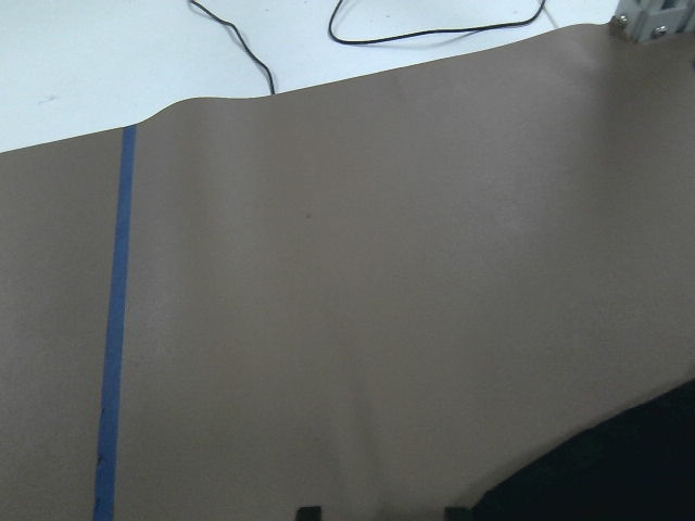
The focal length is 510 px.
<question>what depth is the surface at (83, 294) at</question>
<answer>Approximately 0.307 m.</answer>
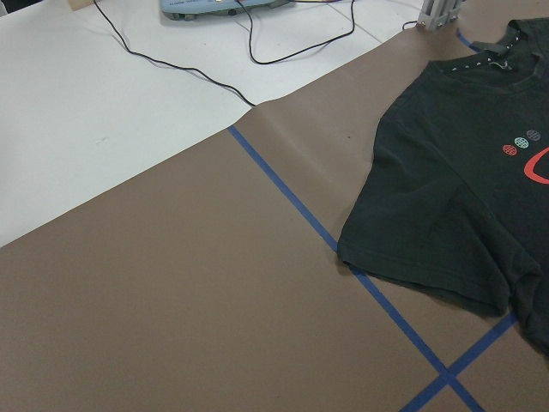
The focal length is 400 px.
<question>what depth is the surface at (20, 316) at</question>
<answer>Approximately 0.432 m.</answer>
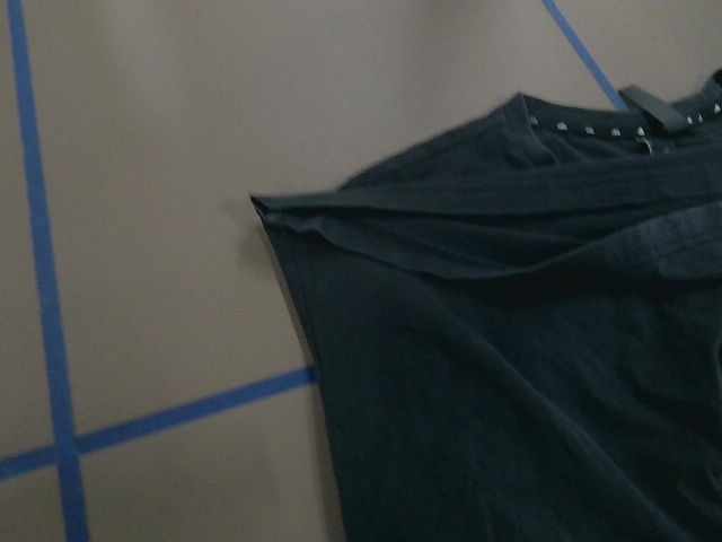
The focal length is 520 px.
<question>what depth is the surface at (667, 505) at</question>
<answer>Approximately 0.260 m.</answer>
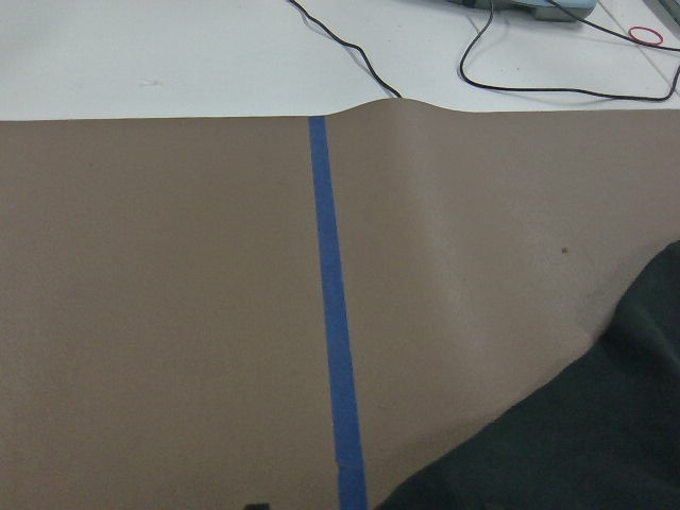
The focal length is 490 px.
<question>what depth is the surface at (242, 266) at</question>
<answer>Approximately 0.241 m.</answer>
